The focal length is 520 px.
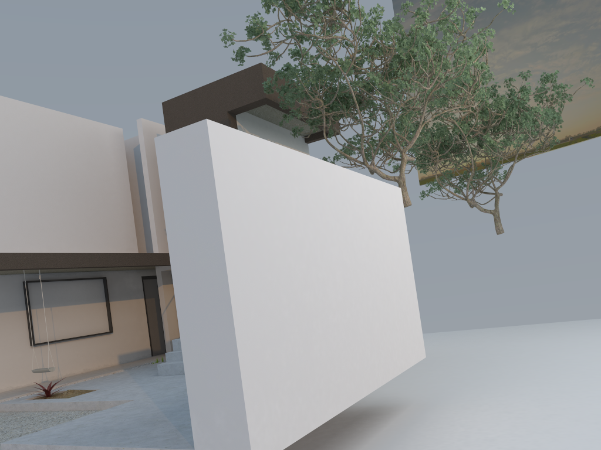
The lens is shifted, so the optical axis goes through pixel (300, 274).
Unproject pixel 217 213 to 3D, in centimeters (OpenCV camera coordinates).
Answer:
(-56, -41, 348)

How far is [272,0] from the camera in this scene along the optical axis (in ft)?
25.9

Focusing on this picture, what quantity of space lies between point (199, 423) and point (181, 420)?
1.13 meters

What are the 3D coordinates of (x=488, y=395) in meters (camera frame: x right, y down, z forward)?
(2.57, 1.67, 7.09)

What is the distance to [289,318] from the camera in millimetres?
4078

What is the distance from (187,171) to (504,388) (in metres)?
5.77

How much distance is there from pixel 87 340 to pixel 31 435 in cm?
670

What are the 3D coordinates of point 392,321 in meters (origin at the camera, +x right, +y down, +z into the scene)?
(1.10, 0.56, 6.14)

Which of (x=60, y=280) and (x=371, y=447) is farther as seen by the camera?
(x=60, y=280)

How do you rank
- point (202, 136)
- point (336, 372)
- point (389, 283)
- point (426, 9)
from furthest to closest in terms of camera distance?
point (426, 9)
point (389, 283)
point (336, 372)
point (202, 136)

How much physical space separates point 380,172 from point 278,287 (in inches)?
225

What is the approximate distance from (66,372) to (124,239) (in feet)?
11.4

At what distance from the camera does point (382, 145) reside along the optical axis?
10268 millimetres

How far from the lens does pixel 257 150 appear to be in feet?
13.2

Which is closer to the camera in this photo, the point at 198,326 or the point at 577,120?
the point at 198,326

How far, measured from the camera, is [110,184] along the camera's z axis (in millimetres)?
12488

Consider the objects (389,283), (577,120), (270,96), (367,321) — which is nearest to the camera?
(367,321)

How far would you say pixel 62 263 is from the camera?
8.82 m

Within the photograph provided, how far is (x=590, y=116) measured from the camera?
56.2ft

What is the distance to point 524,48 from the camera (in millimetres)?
18529

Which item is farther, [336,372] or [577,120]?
[577,120]

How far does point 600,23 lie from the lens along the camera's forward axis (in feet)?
54.7

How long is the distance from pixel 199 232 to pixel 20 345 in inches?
321
